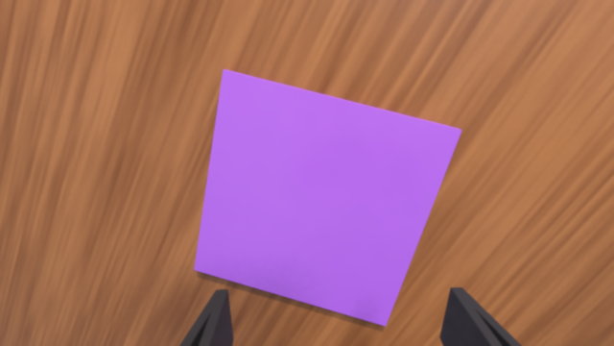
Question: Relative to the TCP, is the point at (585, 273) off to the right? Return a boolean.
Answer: true

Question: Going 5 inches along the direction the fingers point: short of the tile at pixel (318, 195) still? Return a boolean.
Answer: false

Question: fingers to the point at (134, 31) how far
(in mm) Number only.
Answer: 128

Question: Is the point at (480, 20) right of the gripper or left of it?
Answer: right

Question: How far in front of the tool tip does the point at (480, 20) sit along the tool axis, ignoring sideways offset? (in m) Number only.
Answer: 0.057

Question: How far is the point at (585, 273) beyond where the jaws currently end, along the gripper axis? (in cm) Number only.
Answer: 3.9

